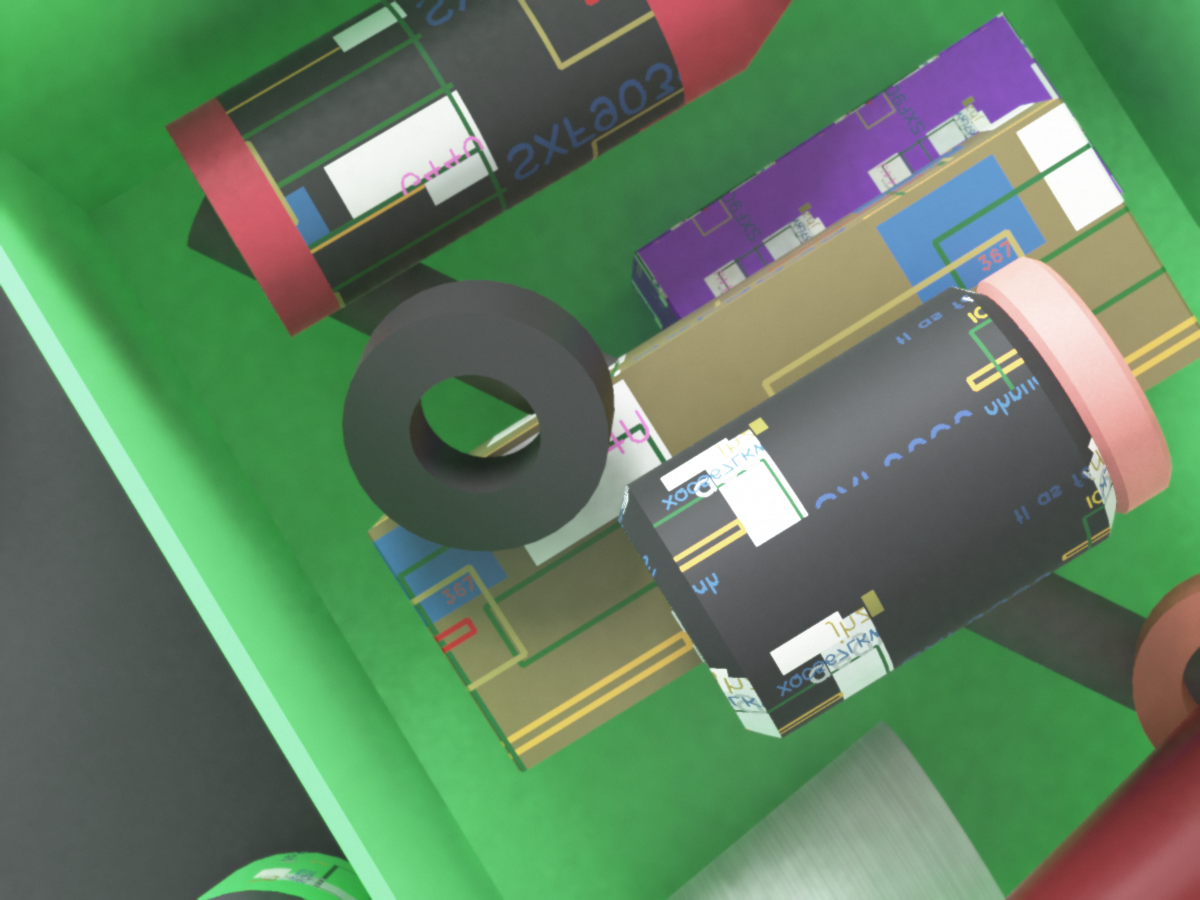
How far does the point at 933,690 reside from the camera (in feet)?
2.499

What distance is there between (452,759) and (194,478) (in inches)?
6.36

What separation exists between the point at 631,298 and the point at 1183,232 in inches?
6.79

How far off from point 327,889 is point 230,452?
14.6cm

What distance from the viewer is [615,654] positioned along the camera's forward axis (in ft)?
2.083

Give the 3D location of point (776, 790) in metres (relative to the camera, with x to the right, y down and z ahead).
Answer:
(0.054, 0.104, 0.760)

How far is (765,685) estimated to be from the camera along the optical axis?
559mm

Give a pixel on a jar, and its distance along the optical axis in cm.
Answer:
[897,493], 55.4 cm

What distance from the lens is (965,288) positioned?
2.038ft

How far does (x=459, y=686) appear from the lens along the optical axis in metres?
0.761

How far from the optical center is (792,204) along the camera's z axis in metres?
0.701

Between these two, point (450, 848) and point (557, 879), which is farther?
point (557, 879)

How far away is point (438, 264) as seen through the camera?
770 mm

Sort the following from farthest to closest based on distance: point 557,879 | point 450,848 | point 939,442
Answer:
point 557,879
point 450,848
point 939,442

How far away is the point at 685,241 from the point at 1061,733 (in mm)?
196

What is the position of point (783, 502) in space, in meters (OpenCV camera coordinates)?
(0.041, 0.012, 0.556)

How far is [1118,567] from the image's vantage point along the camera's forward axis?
2.507ft

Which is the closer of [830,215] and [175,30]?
[175,30]
